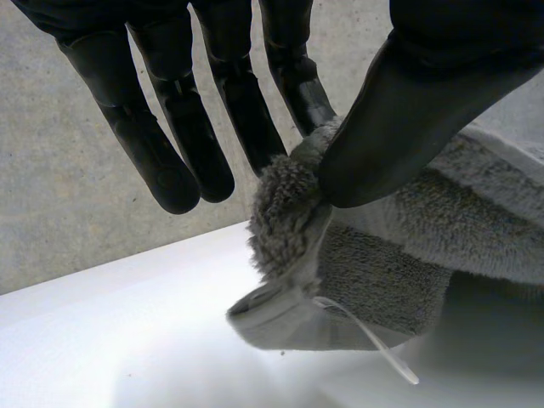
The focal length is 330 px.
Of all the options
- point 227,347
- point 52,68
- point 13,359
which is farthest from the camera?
point 52,68

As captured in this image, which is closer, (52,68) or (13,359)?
(13,359)

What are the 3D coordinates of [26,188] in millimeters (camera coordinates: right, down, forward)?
(-407, -31, 546)

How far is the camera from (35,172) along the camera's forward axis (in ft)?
1.797

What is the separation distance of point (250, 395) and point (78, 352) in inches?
8.32

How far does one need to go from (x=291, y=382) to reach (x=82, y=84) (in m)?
0.568

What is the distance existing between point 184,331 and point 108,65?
0.924 feet

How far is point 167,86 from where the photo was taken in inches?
5.33

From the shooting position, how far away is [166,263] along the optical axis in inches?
21.17

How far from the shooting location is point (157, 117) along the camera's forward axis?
60.7 cm

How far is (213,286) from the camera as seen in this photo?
419 mm

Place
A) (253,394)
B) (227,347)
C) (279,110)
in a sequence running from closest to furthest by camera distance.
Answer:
(253,394)
(227,347)
(279,110)

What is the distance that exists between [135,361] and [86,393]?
0.139 feet

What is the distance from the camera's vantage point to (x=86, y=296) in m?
0.476

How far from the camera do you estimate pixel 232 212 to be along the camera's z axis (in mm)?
686

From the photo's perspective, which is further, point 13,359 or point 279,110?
point 279,110

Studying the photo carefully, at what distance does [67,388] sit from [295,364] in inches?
7.89

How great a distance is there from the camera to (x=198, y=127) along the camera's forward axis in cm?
14.1

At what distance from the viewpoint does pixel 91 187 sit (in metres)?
0.582

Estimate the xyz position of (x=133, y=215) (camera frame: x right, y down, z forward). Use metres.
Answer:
(-0.257, 0.016, 0.615)

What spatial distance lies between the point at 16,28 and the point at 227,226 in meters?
0.469

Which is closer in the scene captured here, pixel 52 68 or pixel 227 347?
pixel 227 347

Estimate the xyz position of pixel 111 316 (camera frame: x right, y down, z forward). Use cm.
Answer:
(-19.3, 13.2, 39.7)
